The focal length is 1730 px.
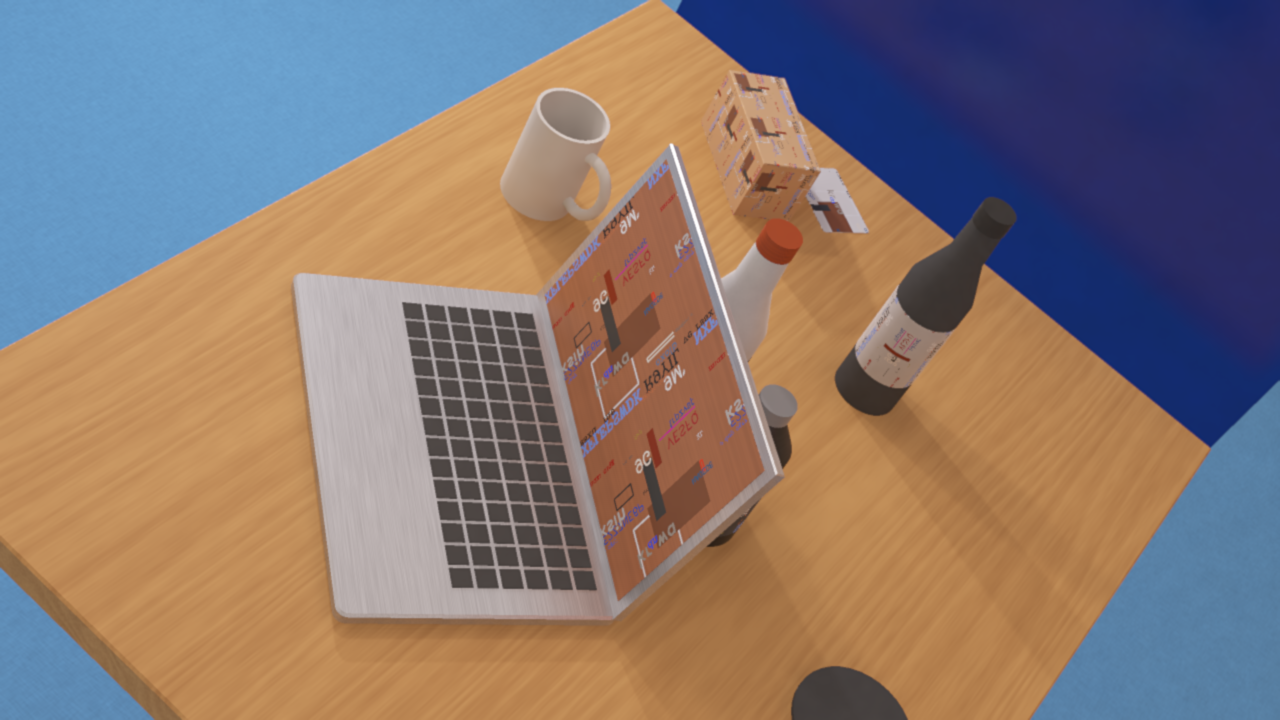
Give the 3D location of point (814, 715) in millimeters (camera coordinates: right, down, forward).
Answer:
(128, 262, 1269)

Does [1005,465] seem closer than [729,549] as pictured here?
No

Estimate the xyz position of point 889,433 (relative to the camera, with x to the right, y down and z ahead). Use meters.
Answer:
(0.217, 0.064, 1.502)

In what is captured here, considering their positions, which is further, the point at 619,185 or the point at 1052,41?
the point at 1052,41

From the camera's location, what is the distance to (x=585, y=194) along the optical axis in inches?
61.04

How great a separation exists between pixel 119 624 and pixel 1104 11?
1063 millimetres

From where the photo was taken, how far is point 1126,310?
1767 mm

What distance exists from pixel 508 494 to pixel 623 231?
0.744 ft

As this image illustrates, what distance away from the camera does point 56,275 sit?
2204 mm

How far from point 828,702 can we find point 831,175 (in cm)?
61.4

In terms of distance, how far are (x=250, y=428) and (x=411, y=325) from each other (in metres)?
0.166

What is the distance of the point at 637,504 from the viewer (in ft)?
4.109

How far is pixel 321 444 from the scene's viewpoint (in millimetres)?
1245

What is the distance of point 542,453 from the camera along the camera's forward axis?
1.318 metres

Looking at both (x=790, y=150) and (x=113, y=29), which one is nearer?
(x=790, y=150)

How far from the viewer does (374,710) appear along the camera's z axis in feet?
3.733

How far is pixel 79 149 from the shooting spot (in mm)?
2356
